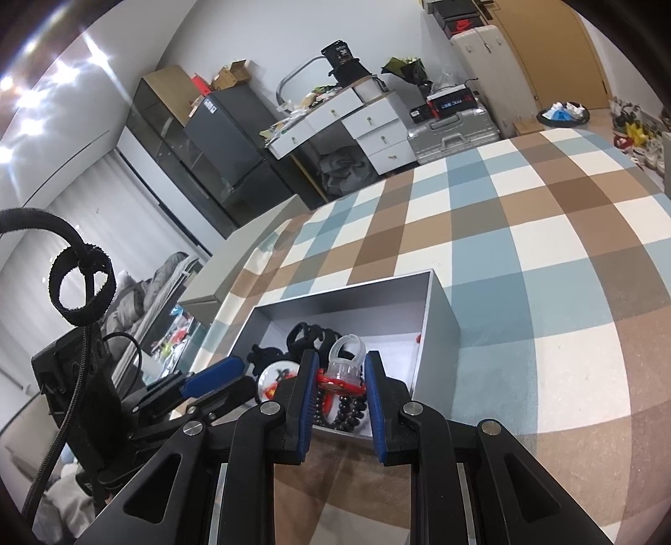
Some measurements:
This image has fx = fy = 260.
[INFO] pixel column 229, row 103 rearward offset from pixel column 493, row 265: 1302 millimetres.
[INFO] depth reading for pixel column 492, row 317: 166 millimetres.
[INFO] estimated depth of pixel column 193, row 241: 2883 millimetres.
